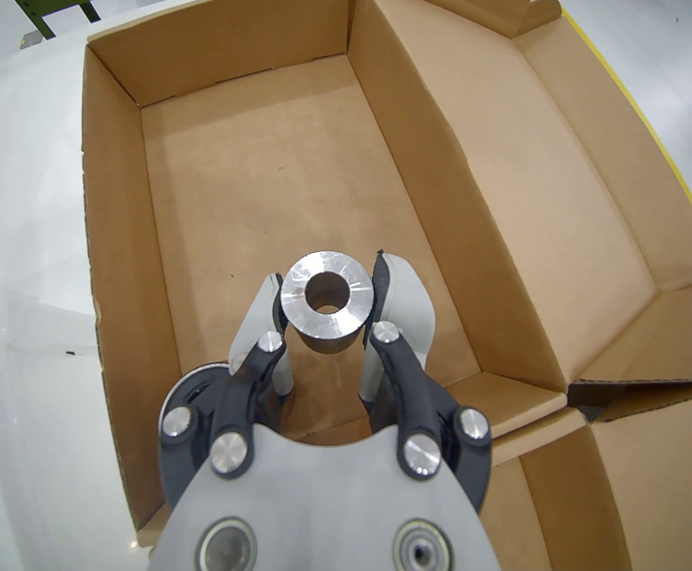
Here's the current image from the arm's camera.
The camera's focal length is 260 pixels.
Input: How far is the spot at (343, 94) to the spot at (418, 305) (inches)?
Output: 8.5 inches
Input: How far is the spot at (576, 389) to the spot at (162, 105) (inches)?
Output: 14.1 inches
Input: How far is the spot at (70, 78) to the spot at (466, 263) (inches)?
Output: 16.5 inches
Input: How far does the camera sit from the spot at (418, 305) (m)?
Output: 0.099 meters
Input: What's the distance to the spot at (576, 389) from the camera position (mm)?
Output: 112 millimeters
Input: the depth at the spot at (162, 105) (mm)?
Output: 224 millimeters
